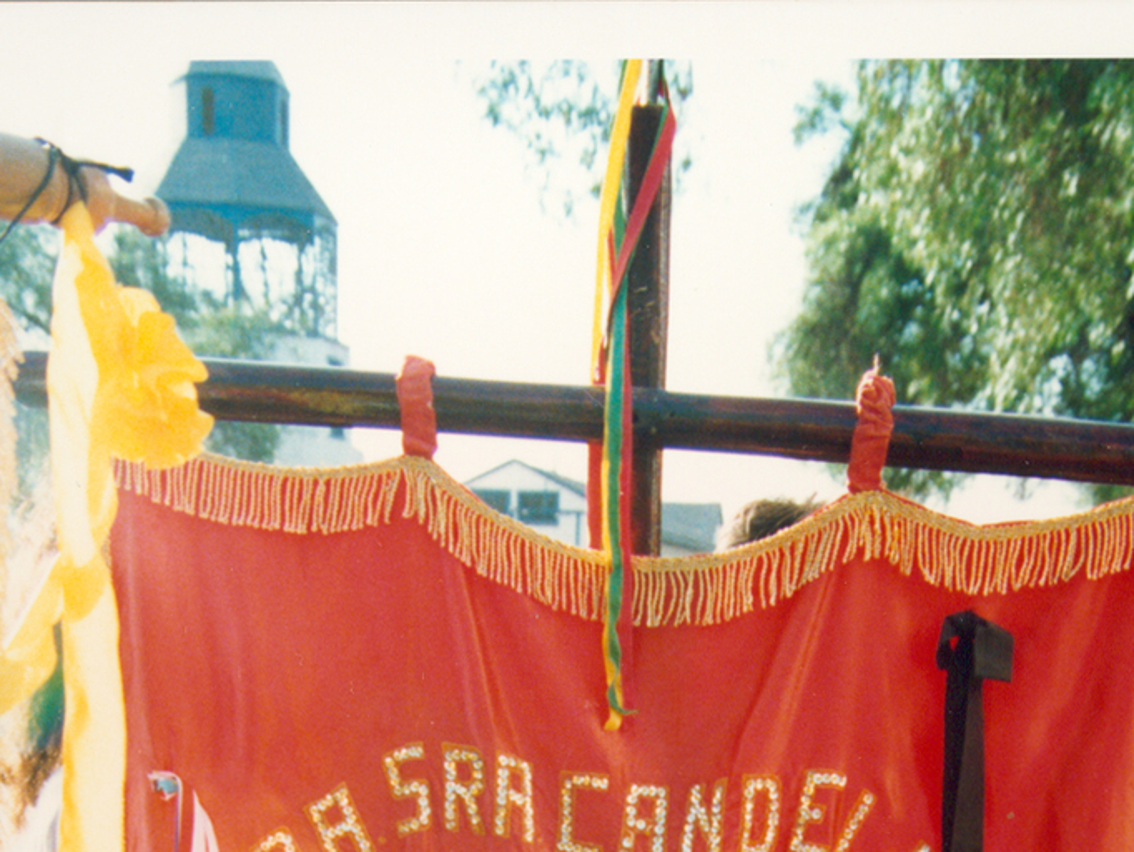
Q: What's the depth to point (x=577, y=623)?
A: About 110.9 centimetres.
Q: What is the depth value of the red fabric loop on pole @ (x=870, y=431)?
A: About 107.4 centimetres.
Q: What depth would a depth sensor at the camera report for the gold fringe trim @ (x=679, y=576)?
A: About 110.4 centimetres.
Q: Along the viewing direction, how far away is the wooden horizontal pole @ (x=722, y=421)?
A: About 107.4 centimetres.
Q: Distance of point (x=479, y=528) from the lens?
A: About 109.7 centimetres.
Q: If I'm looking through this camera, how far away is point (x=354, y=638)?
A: About 110.3 centimetres.
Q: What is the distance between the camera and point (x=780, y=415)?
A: About 107.4 centimetres.
